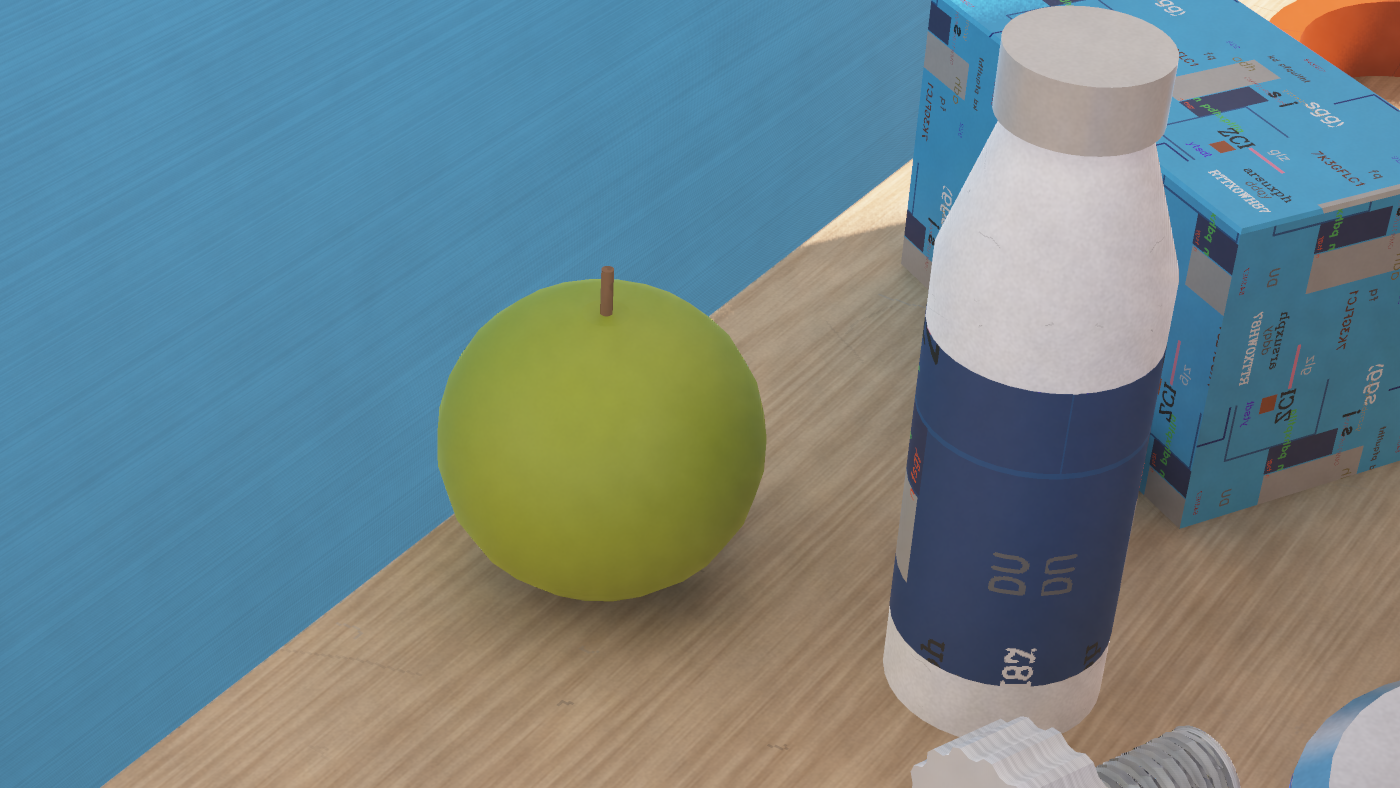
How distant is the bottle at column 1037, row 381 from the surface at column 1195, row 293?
Approximately 94 millimeters
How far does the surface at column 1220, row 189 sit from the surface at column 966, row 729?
Approximately 124 millimeters
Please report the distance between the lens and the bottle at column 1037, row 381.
Approximately 429 millimeters
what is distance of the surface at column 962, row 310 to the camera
Approximately 431 millimeters
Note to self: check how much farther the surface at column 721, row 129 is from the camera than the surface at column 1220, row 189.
Approximately 765 millimeters
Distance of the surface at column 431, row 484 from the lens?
Approximately 1156 millimeters
